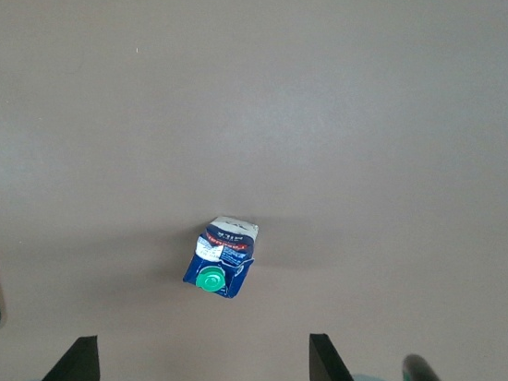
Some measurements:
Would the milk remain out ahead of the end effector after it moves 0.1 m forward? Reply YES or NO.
YES
